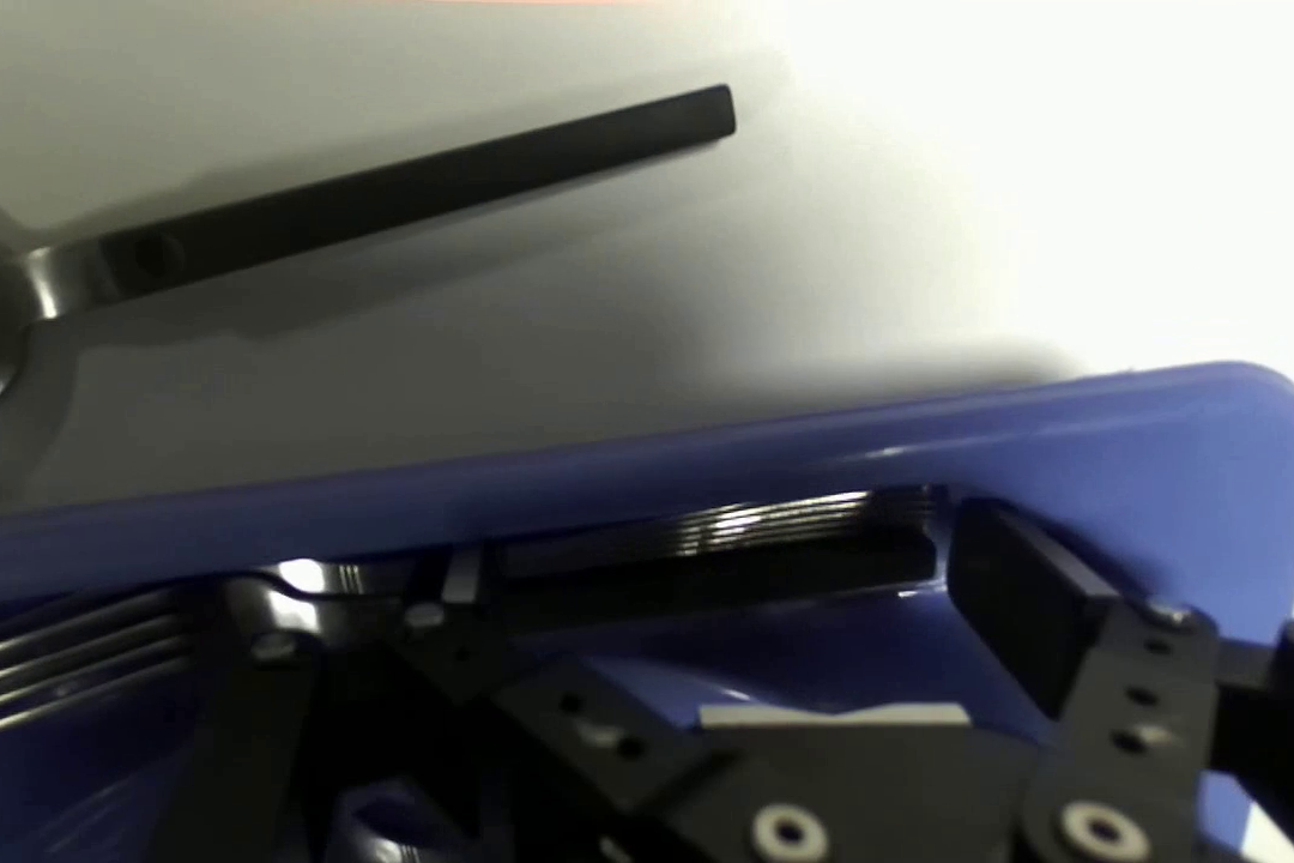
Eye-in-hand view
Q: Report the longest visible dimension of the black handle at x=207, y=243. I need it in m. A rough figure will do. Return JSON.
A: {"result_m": 0.12}
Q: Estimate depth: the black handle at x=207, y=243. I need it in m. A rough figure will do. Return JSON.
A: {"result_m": 0.15}
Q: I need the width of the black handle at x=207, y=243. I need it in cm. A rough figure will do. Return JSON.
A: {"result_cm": 1}
